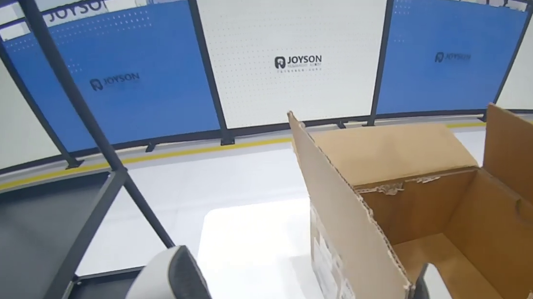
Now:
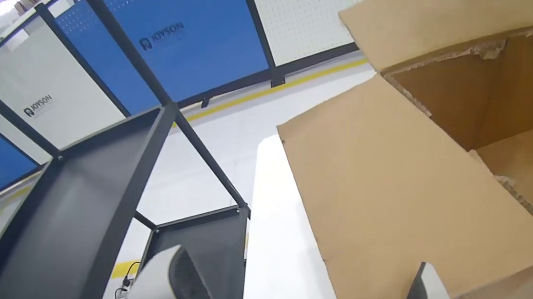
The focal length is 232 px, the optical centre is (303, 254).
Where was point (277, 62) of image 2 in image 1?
[229, 125]
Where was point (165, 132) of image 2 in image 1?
[112, 197]
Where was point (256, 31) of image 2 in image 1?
[211, 96]
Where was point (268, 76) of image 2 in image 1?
[218, 136]
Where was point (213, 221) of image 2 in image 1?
hidden
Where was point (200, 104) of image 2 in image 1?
[144, 148]
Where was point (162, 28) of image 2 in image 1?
[116, 74]
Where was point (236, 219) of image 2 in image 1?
hidden
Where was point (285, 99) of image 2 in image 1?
[234, 158]
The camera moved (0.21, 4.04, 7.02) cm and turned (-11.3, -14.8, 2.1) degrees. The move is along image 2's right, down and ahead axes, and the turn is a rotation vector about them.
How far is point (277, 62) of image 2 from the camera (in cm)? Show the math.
In image 1: (229, 125)
Lens distortion: too large to triangulate
Depth by eye ≈ 192.5 cm
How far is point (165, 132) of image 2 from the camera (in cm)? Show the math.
In image 1: (112, 197)
Lens distortion: too large to triangulate
Depth by eye ≈ 45.5 cm
